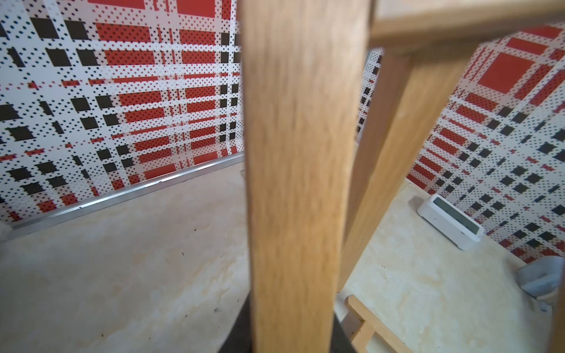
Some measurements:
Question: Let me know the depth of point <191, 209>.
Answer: Approximately 42.5cm.

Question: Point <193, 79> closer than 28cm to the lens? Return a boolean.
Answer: False

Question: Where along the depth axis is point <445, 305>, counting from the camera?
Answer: Depth: 39.4cm.

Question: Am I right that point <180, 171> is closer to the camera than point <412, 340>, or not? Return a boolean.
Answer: False

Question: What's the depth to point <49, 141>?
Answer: Somewhere near 33.1cm.

